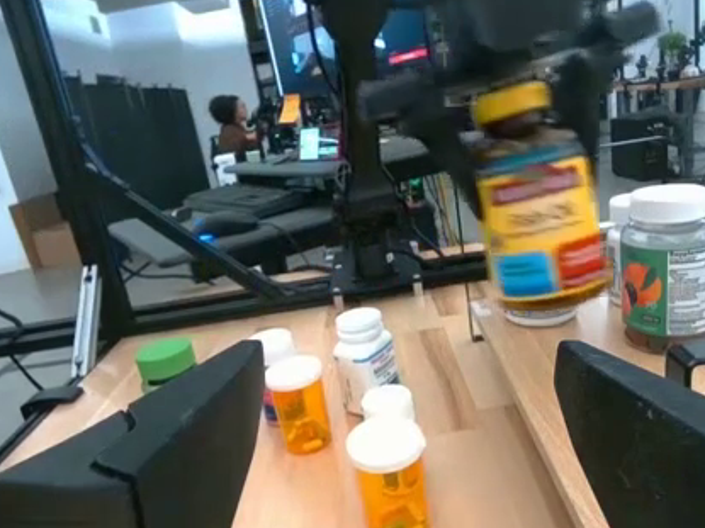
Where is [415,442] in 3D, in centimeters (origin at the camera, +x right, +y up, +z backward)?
(3.6, -10.1, -31.2)

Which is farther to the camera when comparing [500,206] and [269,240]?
[269,240]

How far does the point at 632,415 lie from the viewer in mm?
80

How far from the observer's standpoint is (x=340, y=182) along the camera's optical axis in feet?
2.260

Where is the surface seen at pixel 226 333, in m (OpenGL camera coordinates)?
(-0.161, -0.090, -0.712)

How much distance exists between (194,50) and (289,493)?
4899 millimetres

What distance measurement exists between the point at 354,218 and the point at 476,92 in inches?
14.65

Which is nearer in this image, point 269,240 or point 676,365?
point 676,365

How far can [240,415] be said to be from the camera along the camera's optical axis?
0.090 m

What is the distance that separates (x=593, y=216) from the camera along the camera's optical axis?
333 millimetres

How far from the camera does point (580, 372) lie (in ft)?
0.312

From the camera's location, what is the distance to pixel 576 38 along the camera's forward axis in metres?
0.327

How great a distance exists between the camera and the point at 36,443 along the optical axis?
1.732 ft

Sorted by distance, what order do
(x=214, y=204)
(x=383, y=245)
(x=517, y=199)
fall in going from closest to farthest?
(x=517, y=199) → (x=383, y=245) → (x=214, y=204)

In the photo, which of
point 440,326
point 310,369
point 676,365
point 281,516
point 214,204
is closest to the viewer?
point 676,365

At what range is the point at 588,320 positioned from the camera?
18.36 inches

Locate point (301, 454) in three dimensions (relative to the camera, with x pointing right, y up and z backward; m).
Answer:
(-0.040, -0.150, -0.433)

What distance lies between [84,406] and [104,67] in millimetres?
4712

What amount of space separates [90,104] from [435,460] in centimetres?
430.8

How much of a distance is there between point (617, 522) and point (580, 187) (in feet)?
0.888

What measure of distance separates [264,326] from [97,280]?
0.769ft

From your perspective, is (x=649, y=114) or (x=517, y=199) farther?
(x=649, y=114)

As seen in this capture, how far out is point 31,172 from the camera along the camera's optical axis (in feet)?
15.567
